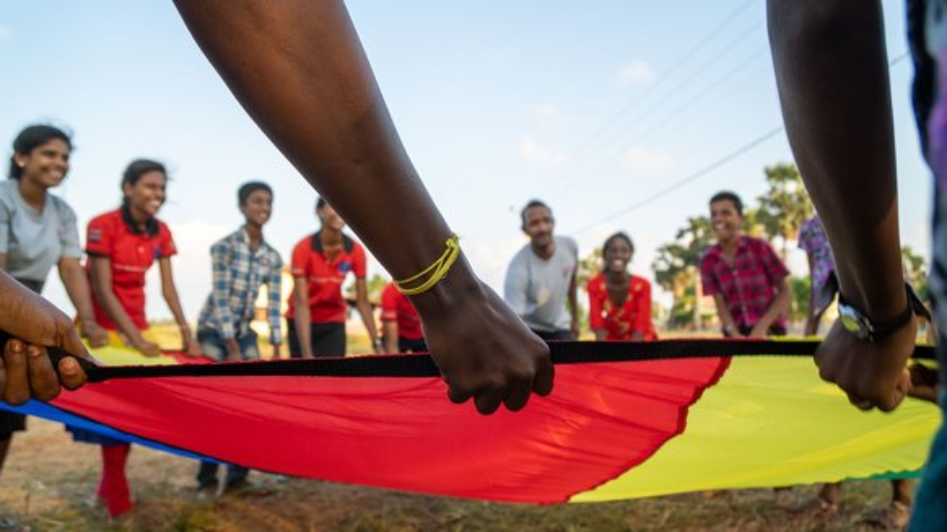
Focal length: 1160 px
[request] Width across the girl in red shirt at [126, 296], please.
[reply] 0.36 metres.
[request] From the image, estimate how long the girl in red shirt at [126, 296] really is.
[reply] 1.53 metres.
[request] Give me the depth of the girl in red shirt at [126, 296].
[reply] 4.98 metres.
